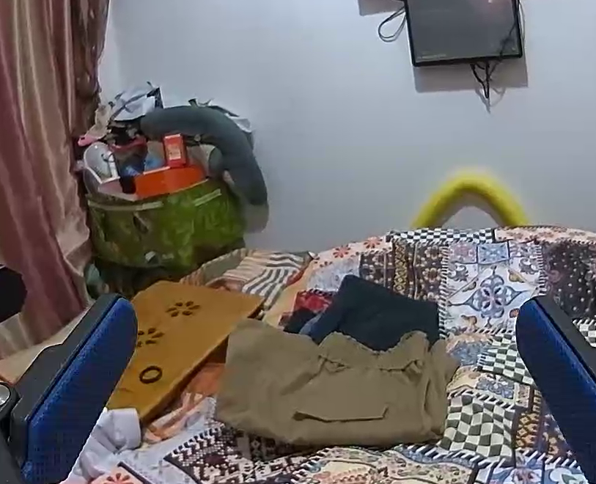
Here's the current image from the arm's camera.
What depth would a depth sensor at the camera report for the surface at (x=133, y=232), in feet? Approximately 5.9 feet.
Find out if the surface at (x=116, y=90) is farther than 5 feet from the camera Yes.
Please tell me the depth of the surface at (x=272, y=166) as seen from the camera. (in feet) Approximately 6.4 feet.
